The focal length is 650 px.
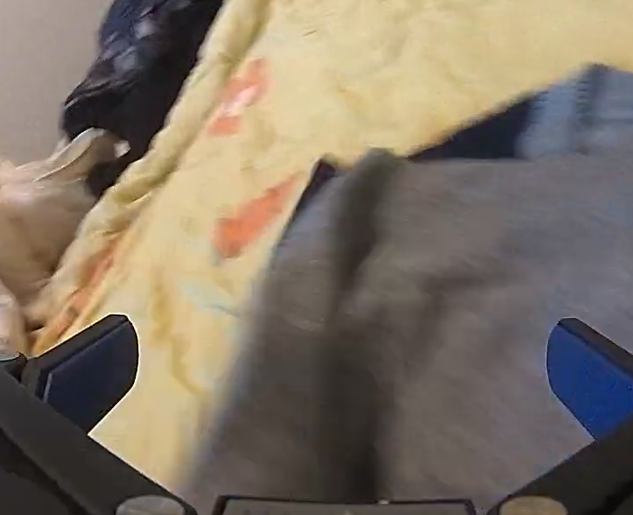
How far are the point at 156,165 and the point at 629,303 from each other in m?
0.603

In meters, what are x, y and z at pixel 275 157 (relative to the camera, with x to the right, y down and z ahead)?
(-0.032, -0.078, 0.503)

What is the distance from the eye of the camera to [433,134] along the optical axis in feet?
1.201

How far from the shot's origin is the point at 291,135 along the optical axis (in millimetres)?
503

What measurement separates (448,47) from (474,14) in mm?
30

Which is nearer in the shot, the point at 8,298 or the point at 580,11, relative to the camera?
the point at 580,11

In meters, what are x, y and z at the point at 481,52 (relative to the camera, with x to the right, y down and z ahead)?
(0.101, -0.123, 0.373)

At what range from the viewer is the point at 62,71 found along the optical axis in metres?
2.075

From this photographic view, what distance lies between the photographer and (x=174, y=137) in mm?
715

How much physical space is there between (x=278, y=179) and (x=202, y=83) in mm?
291

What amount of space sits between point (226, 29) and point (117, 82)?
36.2 centimetres

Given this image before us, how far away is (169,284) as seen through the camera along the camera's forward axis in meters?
0.524

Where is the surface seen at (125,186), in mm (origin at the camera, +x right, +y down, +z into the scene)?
(-219, -78, 725)

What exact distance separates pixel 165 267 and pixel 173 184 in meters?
0.131

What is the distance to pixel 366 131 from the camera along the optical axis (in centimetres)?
42.0

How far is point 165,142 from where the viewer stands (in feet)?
2.357

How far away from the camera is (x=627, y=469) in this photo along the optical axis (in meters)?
0.066

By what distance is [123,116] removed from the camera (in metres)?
0.935

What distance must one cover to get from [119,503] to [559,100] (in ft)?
0.944
